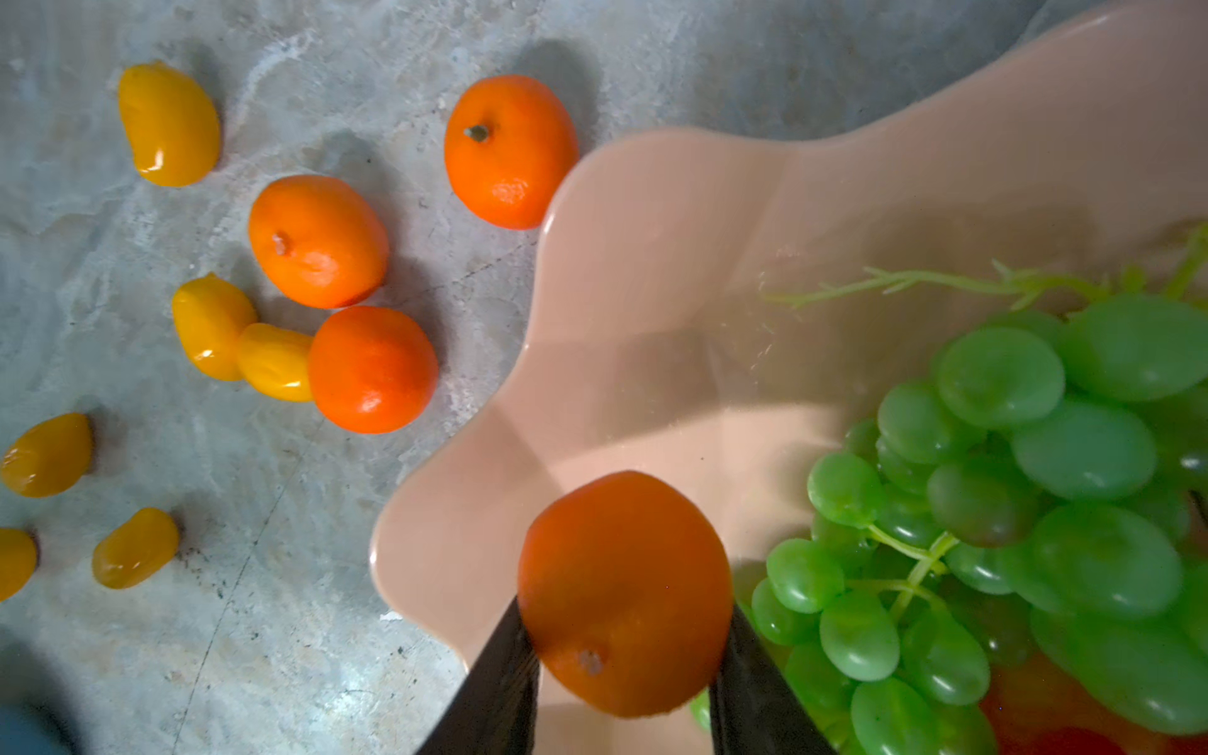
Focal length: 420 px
Is the width of the tangerine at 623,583 too great for fingers that open to 62 mm? (yes/no)
no
In this wrist-camera image, is the fruit bowl at 686,381 closer to the camera than the tangerine or farther from it?
farther
The fruit bowl at 686,381 doesn't move. Which direction in the frame, up or down, does the tangerine have to travel to reach it?
up
